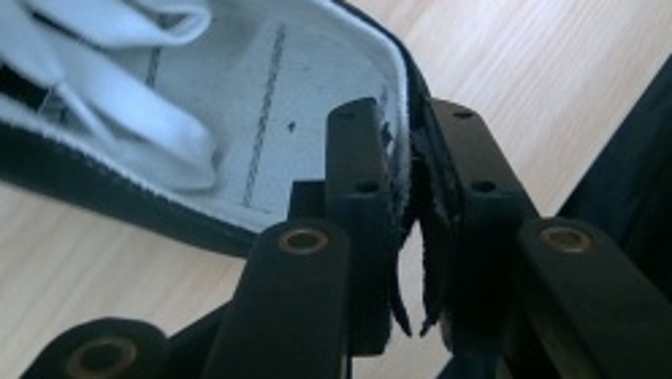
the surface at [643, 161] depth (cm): 27.5
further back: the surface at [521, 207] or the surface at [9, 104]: surface at [9, 104]
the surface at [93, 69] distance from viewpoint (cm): 17.4
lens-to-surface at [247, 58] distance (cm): 18.2
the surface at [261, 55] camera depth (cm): 18.3
